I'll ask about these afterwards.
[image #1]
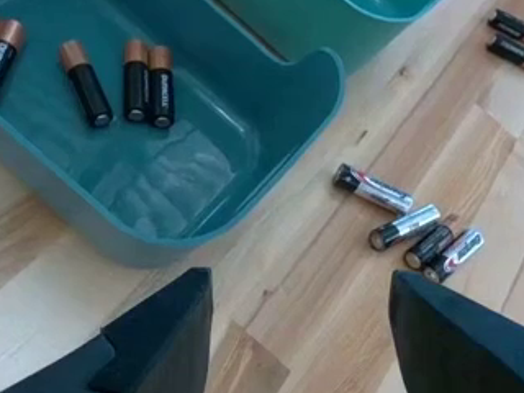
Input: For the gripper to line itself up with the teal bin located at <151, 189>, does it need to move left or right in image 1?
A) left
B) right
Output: A
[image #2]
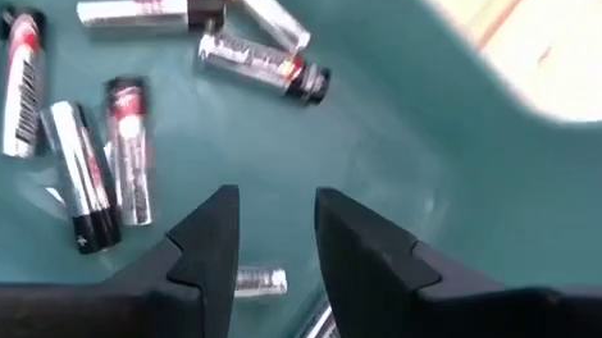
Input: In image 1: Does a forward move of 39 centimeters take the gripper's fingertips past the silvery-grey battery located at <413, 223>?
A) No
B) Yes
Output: B
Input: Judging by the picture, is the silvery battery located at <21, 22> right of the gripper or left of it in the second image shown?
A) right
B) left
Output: B
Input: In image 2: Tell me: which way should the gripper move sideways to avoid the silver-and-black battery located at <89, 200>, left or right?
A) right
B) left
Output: A
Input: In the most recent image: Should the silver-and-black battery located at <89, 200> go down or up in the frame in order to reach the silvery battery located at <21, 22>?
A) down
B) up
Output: B
